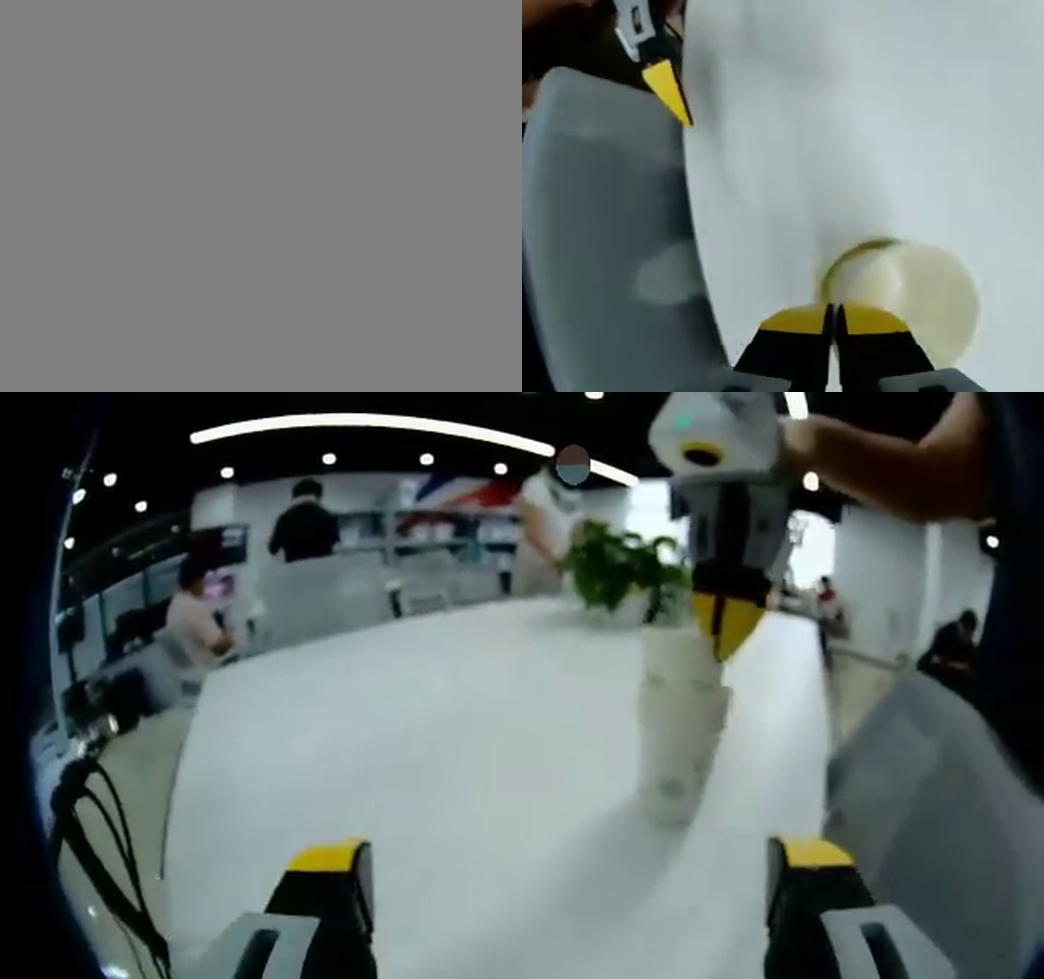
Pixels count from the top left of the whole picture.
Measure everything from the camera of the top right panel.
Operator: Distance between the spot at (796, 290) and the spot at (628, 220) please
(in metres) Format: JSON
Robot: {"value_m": 0.181}
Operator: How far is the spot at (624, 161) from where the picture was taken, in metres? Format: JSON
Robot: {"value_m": 0.259}
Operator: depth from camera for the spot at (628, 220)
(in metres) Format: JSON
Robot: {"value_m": 0.261}
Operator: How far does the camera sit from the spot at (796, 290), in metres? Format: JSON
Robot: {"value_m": 0.257}
